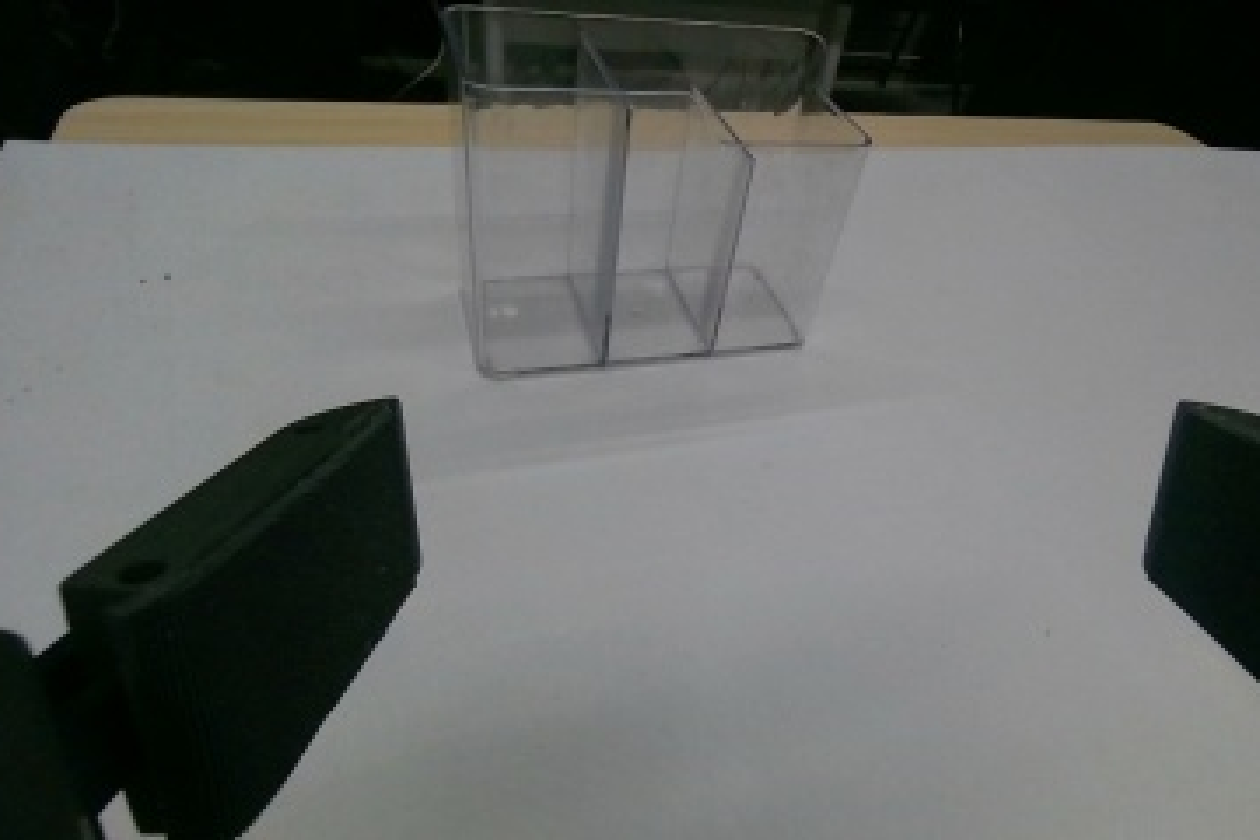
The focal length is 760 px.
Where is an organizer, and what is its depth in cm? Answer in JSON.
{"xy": [663, 162], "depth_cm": 22.5}
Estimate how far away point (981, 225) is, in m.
0.412
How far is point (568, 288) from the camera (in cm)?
24.7
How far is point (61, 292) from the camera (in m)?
0.252
